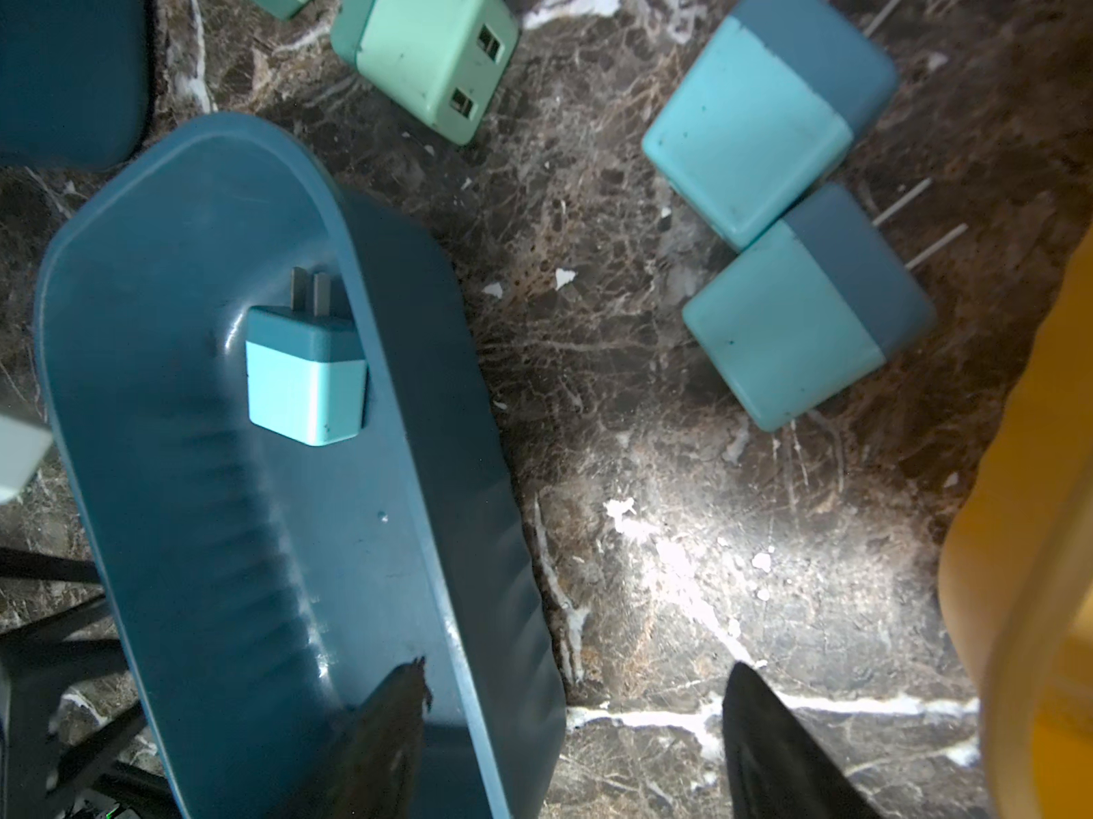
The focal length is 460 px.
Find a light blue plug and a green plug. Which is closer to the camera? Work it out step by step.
Light blue plug: at (304, 348), depth ≈ 16.7 cm
Green plug: at (432, 49), depth ≈ 13.9 cm
Compare the depths: 13.9 < 16.7
Answer: green plug
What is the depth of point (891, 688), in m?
0.143
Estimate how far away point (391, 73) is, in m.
0.144
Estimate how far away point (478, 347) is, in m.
0.178
